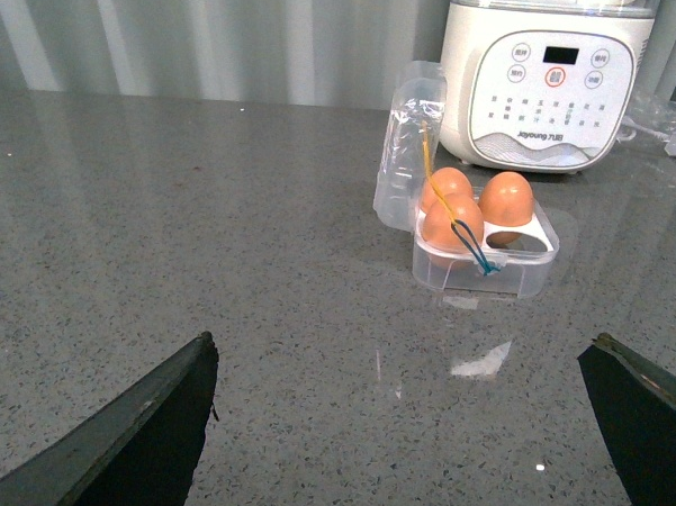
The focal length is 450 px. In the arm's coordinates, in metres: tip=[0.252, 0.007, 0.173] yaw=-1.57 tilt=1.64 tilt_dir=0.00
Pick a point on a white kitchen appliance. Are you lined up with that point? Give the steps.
White kitchen appliance: at (541, 60)
Spot straight below the gripper: below the picture
Offset right in the picture ≈ 0.166 m
Offset up in the picture ≈ 0.382 m
Picture right, in the arm's axes = (cos(yaw), sin(yaw)) = (cos(-1.57), sin(-1.57)) = (0.001, -1.000)
Picture up, in the arm's axes = (-sin(yaw), cos(yaw)) = (1.000, 0.001)
Move = offset right * picture right + offset up * picture up = 0.166 * (0.001, -1.000) + 0.382 * (1.000, 0.001) = (0.382, -0.166) m
Goal = tip + move = (0.252, 0.007) + (0.382, -0.166) = (0.634, -0.159) m
Distance to move = sqrt(0.382^2 + (-0.166)^2) = 0.417 m
Lined up (within 0.02 m)? 0.417 >= 0.02, so no
